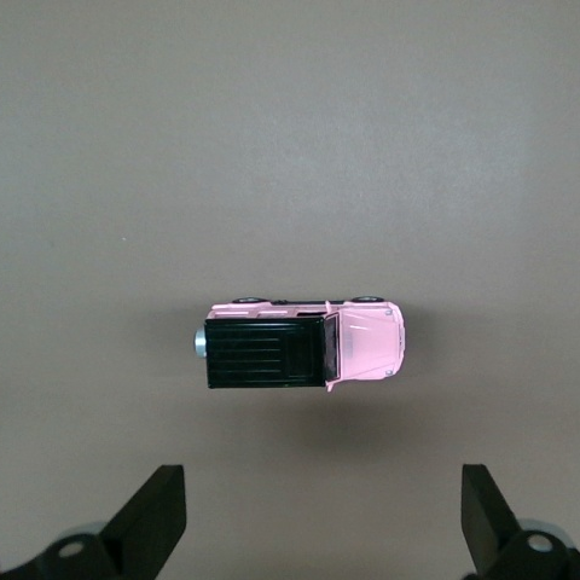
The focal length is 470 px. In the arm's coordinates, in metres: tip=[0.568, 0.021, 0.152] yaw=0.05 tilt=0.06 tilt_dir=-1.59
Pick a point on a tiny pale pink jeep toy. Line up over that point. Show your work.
Tiny pale pink jeep toy: at (301, 347)
Where the gripper would land: (338, 366)
Offset right in the picture ≈ -0.021 m
Offset up in the picture ≈ 0.015 m
Picture right, in the arm's axes = (cos(yaw), sin(yaw)) = (cos(0.05), sin(0.05)) = (0.999, 0.050)
Picture up, in the arm's axes = (-sin(yaw), cos(yaw)) = (-0.050, 0.999)
Move = offset right × picture right + offset up × picture up = -0.021 × (0.999, 0.050) + 0.015 × (-0.050, 0.999) = (-0.022, 0.014) m
New position = tip + move = (0.568, 0.021) + (-0.022, 0.014) = (0.546, 0.035) m
Length of the move = √((-0.022)² + 0.014²) = 0.026 m
Lined up before moving (within 0.02 m)? 0.026 ≥ 0.02, so no
